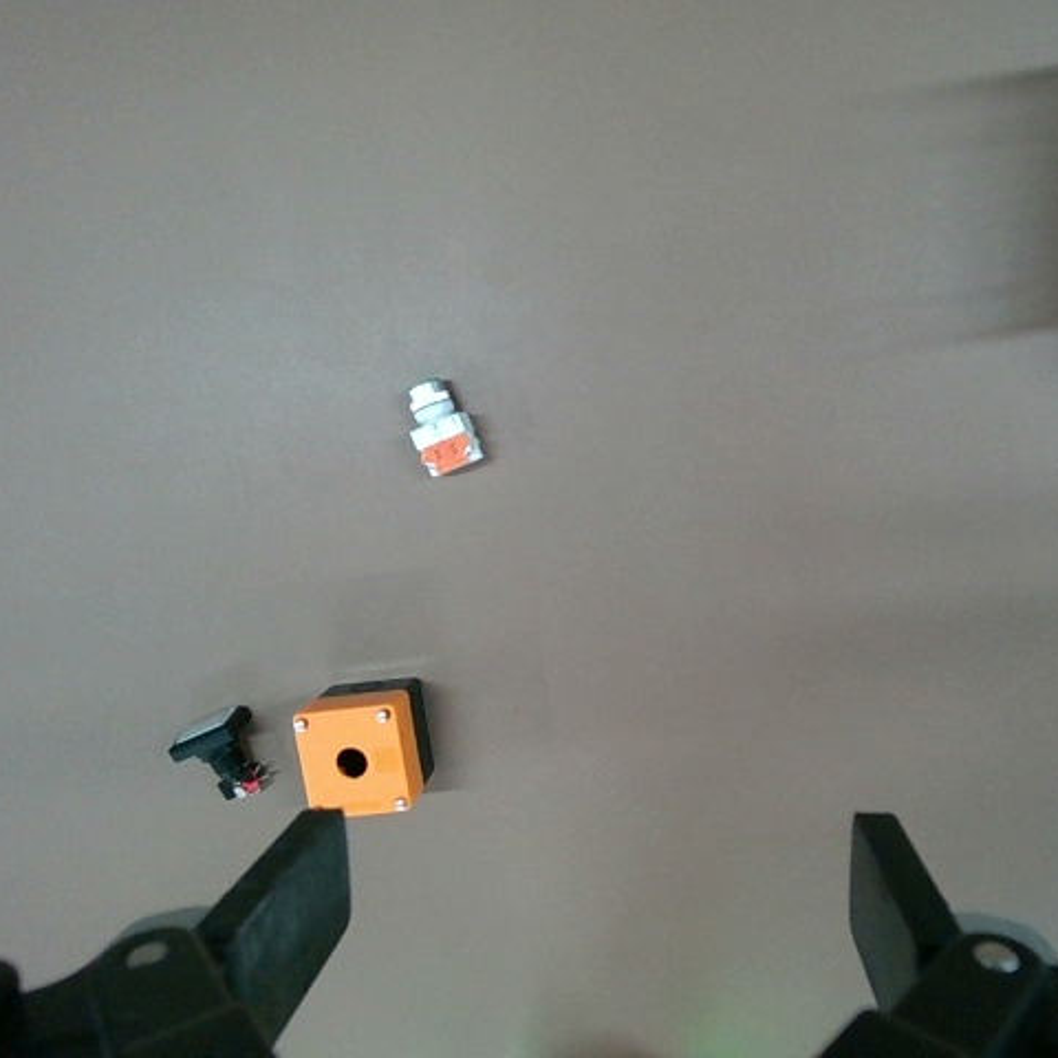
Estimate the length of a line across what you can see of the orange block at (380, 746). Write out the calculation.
Physical span ≈ 8.6 cm
Edge pixels: (301, 760), (427, 738)
Apparent span = √((427 - 301)² + (760 - 738)²) = 128 px
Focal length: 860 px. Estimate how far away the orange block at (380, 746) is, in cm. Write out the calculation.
Distance from the camera = focal length × physical span / apparent span = 860 × 8.6 / 128 = 57.8 cm
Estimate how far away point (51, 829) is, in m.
0.660
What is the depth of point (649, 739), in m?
0.643
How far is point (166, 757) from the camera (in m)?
0.650
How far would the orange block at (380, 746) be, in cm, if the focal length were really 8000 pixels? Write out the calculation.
Distance from the camera = focal length × physical span / apparent span = 8000 × 8.6 / 128 = 537.5 cm
